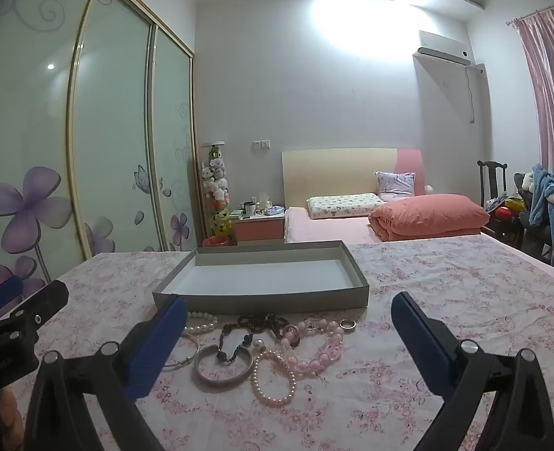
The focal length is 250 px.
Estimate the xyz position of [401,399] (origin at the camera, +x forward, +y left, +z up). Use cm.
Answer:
(16.4, -11.4, -16.2)

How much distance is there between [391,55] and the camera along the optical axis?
2.041m

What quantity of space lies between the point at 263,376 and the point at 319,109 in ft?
8.110

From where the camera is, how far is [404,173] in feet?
7.446

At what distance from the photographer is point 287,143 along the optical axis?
2365 millimetres

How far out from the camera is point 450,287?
33.0 centimetres

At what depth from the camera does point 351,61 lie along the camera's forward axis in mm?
2109

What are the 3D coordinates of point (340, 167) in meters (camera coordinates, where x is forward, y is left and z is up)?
(2.318, -0.616, 0.574)

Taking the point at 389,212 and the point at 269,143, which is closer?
the point at 389,212

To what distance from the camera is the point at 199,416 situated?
0.170 metres

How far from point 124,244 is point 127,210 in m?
0.218

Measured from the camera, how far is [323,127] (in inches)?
90.80

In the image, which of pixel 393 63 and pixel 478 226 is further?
pixel 393 63

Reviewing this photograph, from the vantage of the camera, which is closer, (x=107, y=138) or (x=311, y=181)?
(x=107, y=138)

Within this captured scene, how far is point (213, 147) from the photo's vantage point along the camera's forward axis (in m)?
2.251

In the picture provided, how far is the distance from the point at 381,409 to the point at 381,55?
2.966 meters

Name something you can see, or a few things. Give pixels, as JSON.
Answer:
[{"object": "black beaded strand", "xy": [247, 336]}, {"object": "silver bangle", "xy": [222, 367]}]

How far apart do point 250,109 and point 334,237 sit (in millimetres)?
1591
